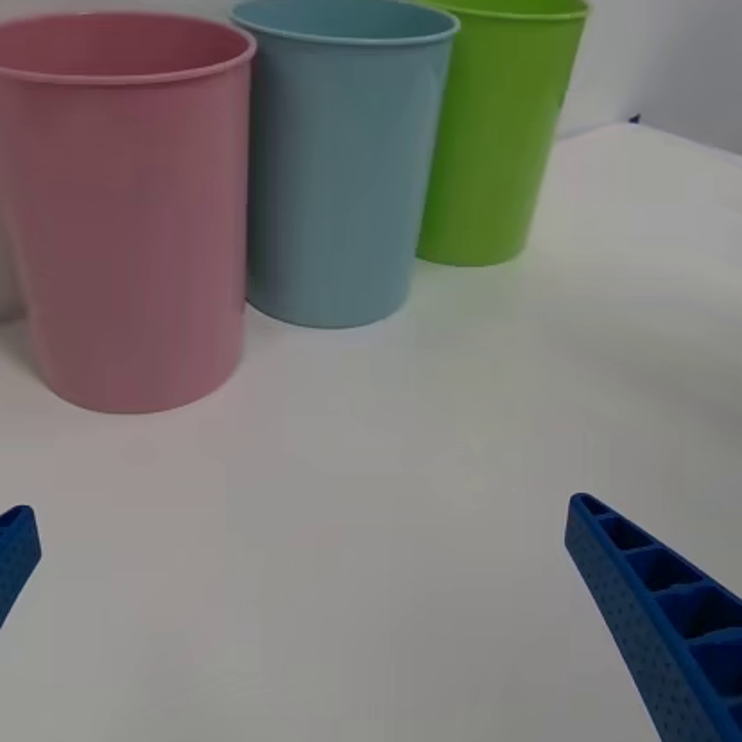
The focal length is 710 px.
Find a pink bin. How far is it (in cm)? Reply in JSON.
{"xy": [115, 203], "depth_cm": 38.6}
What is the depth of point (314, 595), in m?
0.359
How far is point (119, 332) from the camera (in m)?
0.436
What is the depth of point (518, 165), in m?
0.611
